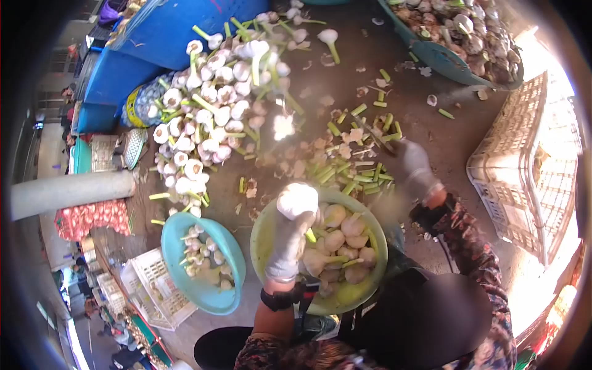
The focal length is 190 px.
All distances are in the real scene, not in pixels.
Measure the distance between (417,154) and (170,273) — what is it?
93.9cm

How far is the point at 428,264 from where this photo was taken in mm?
480

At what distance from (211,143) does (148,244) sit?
3.322 feet

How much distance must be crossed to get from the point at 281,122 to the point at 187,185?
47.3 centimetres

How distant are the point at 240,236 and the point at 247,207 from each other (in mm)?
114

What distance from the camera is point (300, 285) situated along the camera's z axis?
314 mm

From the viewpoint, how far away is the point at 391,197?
48.5cm

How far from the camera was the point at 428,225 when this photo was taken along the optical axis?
1.010ft

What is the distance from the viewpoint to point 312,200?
0.28 metres

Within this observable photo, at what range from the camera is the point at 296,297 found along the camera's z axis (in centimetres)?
31.2

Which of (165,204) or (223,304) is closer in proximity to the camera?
(223,304)

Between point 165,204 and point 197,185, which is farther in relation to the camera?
point 165,204

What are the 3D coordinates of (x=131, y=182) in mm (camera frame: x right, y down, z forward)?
(-941, -79, 733)

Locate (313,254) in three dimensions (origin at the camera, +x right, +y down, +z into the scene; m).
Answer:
(0.030, 0.139, 0.439)

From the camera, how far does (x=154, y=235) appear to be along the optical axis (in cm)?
76.3

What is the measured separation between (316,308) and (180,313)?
0.61 metres

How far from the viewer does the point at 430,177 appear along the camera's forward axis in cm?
27.7

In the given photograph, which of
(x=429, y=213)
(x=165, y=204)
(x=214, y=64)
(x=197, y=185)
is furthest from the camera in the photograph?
(x=165, y=204)

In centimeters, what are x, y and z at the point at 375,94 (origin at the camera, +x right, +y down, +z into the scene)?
(21.5, -29.6, 46.6)

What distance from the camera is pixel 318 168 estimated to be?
51.0 cm

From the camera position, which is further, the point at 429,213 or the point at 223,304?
the point at 223,304

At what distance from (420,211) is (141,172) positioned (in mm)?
1187

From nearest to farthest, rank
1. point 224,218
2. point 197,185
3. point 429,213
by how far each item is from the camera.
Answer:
point 429,213 → point 197,185 → point 224,218
